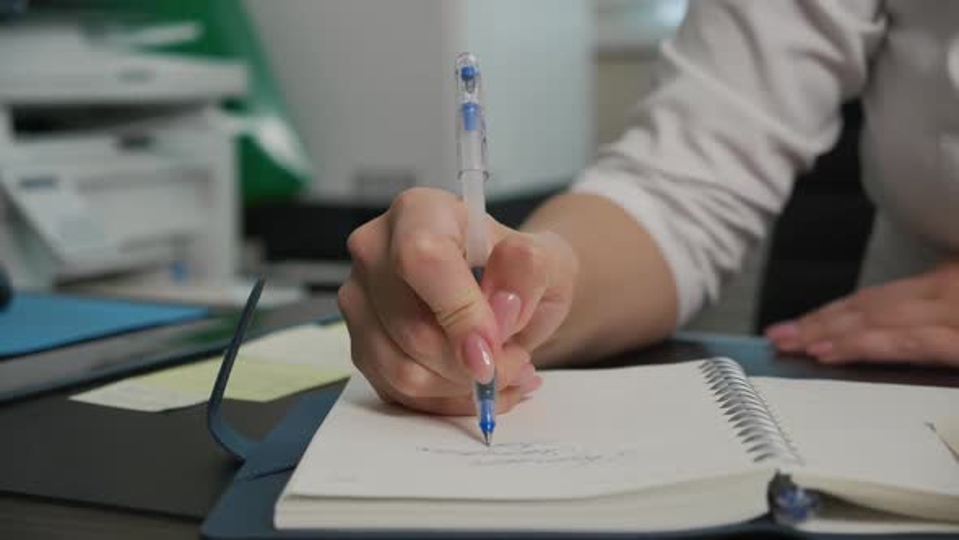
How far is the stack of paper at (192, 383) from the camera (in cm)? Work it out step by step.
Endpoints: (85, 403), (343, 322)
Actual span ≈ 11.5 cm
Span in pixels = √((343 - 85)² + (403 - 322)²) = 270 px
Focal length ≈ 1760 px
Depth = focal length × actual span / span in pixels = 1760 × 11.5 / 270 = 75.0 cm
